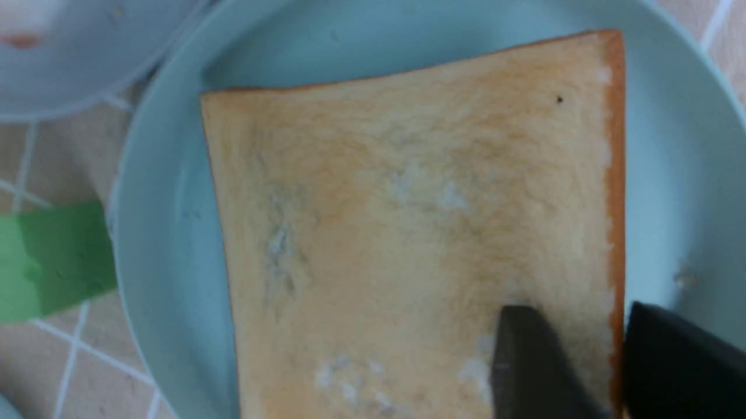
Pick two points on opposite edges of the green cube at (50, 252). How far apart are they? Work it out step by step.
Real size ≈ 3.4 cm
Opposite edges: (43, 208), (60, 311)
Apparent size = √((60 − 43)² + (311 − 208)²) = 104 px
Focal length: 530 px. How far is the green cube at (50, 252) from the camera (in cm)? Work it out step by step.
Distance from the camera = focal length × real size / apparent size = 530 × 3.4 / 104 = 17.3 cm
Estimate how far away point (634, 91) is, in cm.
14.8
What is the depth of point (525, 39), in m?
0.15
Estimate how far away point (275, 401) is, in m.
0.15
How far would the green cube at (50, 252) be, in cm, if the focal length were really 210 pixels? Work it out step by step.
Distance from the camera = focal length × real size / apparent size = 210 × 3.4 / 104 = 6.9 cm
